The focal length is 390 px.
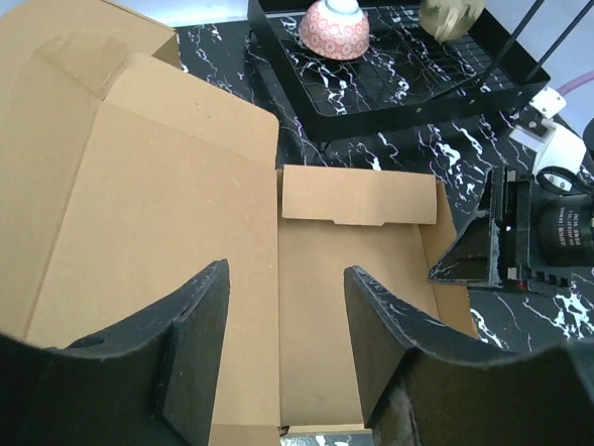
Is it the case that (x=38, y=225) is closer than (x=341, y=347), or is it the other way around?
(x=38, y=225)

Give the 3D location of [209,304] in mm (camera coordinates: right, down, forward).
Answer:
(-25, 23, 111)

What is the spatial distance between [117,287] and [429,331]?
0.803 ft

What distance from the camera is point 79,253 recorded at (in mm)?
265

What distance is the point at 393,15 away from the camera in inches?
29.41

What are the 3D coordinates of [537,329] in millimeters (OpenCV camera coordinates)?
(279, 124, 454)

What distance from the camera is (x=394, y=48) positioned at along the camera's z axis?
691 millimetres

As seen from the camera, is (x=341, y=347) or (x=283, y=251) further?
(x=283, y=251)

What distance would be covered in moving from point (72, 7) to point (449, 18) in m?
0.56

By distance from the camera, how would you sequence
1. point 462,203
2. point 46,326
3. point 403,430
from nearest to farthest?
point 403,430
point 46,326
point 462,203

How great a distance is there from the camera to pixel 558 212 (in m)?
0.30

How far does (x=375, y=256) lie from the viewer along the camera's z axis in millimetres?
462

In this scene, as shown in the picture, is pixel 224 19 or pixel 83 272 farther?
pixel 224 19

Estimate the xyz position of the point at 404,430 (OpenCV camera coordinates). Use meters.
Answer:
(0.021, 0.041, 0.078)

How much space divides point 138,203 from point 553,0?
793 mm

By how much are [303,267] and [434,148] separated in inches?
11.34

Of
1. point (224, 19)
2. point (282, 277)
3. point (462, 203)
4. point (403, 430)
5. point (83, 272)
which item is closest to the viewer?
point (403, 430)

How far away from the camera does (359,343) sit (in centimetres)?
12.0

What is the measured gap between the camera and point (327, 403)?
1.217 feet

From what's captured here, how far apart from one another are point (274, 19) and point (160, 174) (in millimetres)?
468

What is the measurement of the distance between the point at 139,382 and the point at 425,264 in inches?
17.46

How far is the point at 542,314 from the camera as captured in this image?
466mm

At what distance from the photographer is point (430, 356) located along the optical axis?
0.06 m
